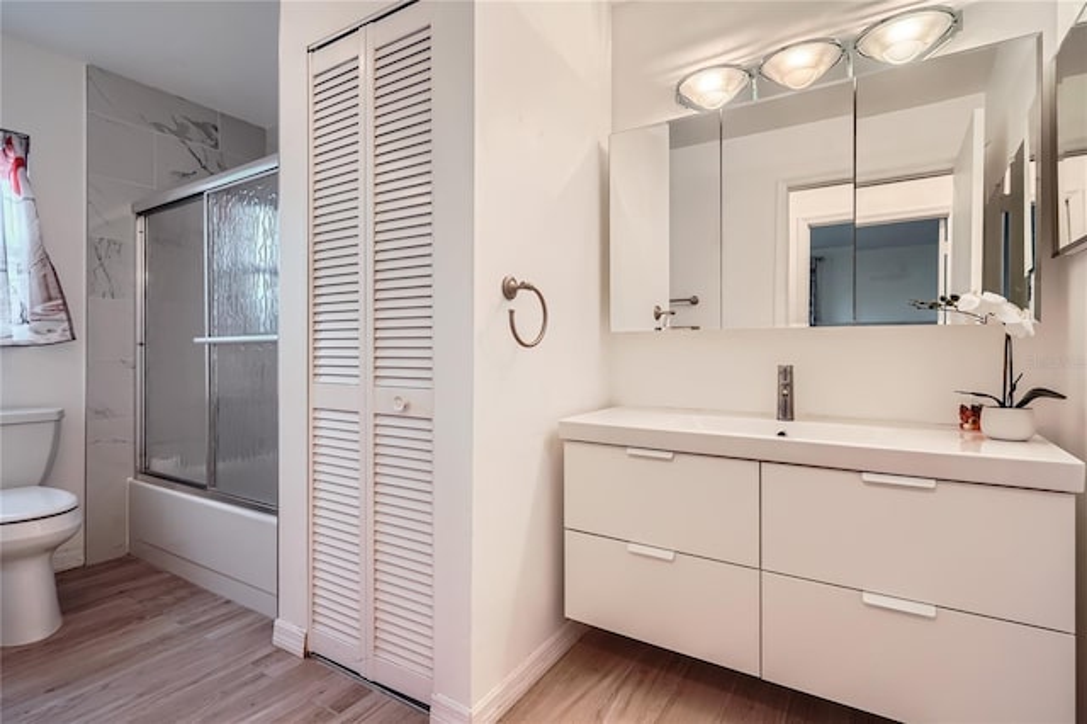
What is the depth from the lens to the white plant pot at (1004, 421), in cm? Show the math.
Edges: (980, 423), (1035, 425)
True size parallel to the image plane ≈ 13.8 cm
Size in the image = √((1035 - 980)² + (425 - 423)²) = 55 px
Focal length ≈ 530 px
Depth = focal length × true size / size in the image = 530 × 13.8 / 55 = 133.0 cm
